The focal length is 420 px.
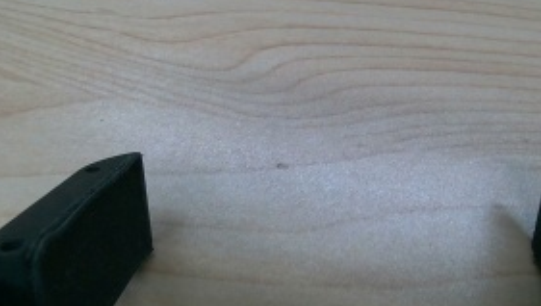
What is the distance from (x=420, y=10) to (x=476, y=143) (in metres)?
0.047

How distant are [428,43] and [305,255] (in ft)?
0.238

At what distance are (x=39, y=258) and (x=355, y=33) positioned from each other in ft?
0.326

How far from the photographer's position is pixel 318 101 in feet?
0.375

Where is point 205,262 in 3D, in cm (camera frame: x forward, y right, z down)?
(9.9, -1.5, 2.5)

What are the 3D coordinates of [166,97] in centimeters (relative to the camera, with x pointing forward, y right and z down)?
(11.8, -2.9, -1.6)

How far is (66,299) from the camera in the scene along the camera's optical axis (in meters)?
0.064

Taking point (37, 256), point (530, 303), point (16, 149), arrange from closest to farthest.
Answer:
point (37, 256), point (530, 303), point (16, 149)

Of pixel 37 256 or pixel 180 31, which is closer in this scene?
pixel 37 256

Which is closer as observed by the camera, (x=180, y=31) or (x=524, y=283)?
(x=524, y=283)

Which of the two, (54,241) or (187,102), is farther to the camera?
(187,102)

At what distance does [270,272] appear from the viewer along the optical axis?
0.097m

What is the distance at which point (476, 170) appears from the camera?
103 mm

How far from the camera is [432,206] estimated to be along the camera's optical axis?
0.100m

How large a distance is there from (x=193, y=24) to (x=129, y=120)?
0.036 m

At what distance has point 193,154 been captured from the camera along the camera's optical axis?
0.362 ft

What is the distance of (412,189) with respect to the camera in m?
0.102

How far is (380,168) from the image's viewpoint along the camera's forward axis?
105mm

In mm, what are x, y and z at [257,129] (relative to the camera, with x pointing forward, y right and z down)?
(112, -3, -6)

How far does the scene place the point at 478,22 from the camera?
0.403ft

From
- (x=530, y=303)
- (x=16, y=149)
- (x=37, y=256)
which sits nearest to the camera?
(x=37, y=256)

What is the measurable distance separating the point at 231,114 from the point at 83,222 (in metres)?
0.055

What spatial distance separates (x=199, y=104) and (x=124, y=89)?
0.073ft
